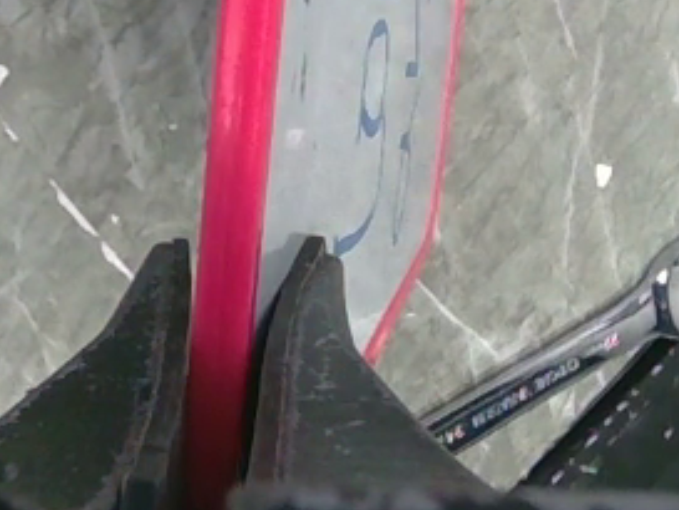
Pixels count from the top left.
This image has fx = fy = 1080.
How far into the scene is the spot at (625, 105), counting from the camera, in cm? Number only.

44.4

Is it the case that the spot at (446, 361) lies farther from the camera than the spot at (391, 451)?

yep

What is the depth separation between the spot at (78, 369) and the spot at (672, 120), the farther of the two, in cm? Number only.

35.7

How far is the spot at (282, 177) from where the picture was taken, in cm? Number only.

11.3

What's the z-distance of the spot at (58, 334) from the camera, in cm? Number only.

35.4

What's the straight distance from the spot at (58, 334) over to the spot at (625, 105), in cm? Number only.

24.5

